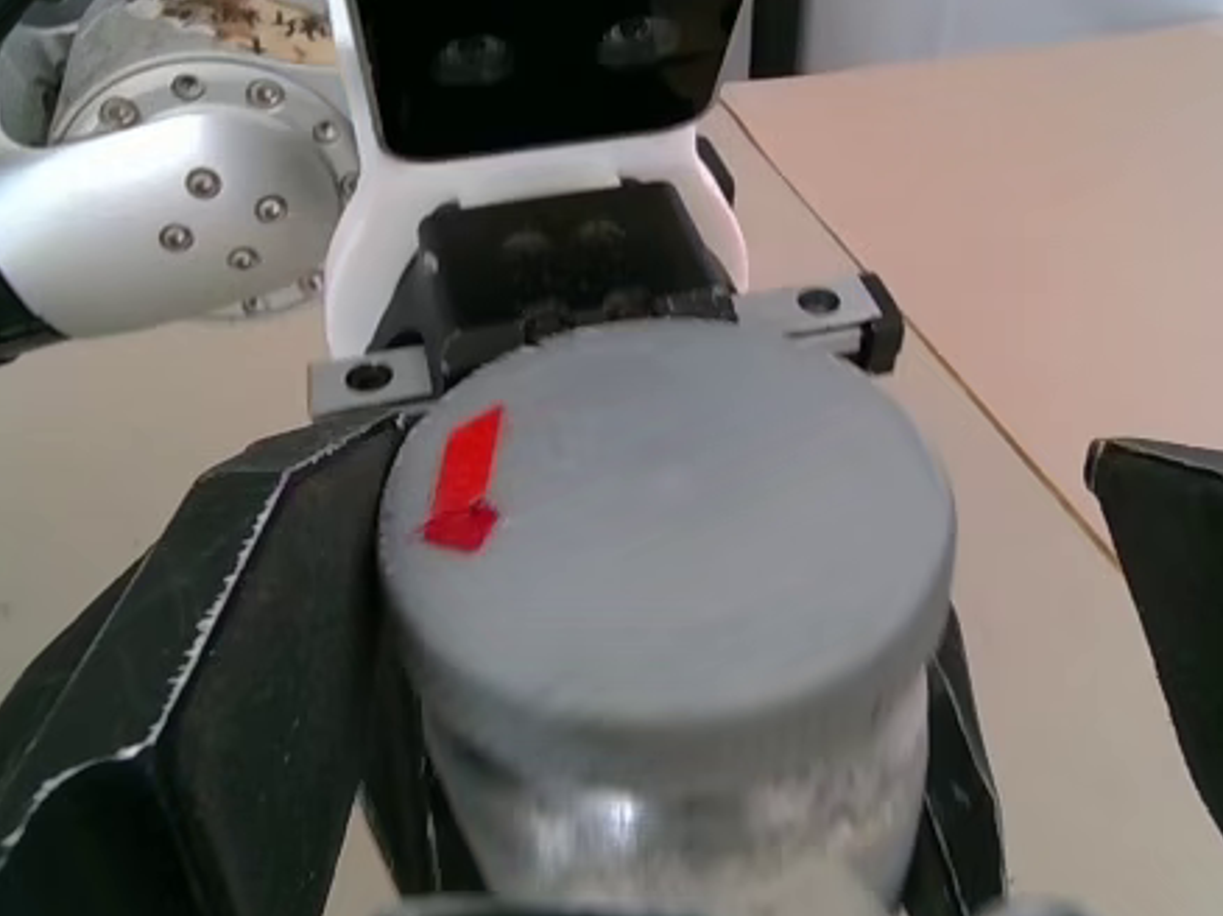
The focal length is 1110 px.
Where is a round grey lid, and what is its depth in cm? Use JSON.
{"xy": [696, 585], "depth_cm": 8.1}
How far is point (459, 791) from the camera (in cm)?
8.9
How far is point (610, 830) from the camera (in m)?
0.082
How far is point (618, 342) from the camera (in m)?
0.103
